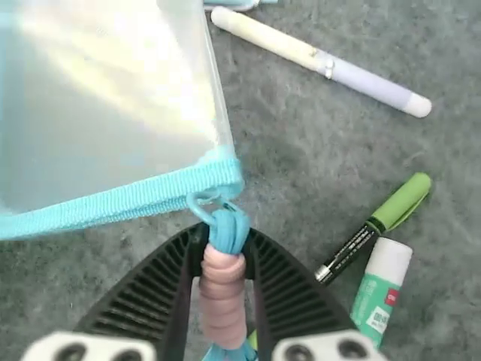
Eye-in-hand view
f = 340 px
### Let me check the distance from the highlighter @ (316,61) to the green marker @ (376,226). In cm, please. Just the number.
10.8

### Longest side of the highlighter — how long? In cm, please. Just the number.
15.2

### What's the grasp width for the highlighter? In cm, please. Just the number.
1.3

### Of the glue stick and the highlighter, which is a longer way from the camera?
highlighter

